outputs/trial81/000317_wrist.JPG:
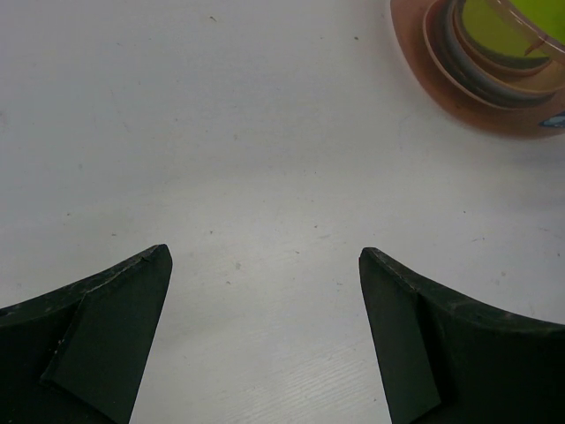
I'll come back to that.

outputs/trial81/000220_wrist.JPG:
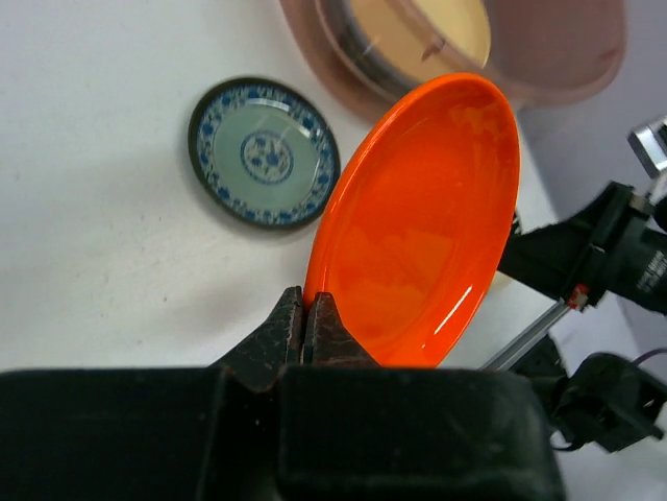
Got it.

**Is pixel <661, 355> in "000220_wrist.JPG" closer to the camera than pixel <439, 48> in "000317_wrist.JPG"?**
No.

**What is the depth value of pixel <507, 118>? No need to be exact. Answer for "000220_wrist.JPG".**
186mm.

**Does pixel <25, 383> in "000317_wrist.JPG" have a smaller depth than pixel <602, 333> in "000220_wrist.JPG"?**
Yes.

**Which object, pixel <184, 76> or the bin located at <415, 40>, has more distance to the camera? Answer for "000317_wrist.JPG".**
The bin located at <415, 40>.

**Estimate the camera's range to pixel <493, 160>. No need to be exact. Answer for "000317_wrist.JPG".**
484mm.

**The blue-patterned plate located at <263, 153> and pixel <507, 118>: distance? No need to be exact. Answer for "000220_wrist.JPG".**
253mm.

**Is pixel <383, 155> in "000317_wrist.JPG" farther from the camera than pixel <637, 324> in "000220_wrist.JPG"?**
No.

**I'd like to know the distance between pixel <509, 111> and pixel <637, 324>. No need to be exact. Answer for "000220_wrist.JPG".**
638mm.

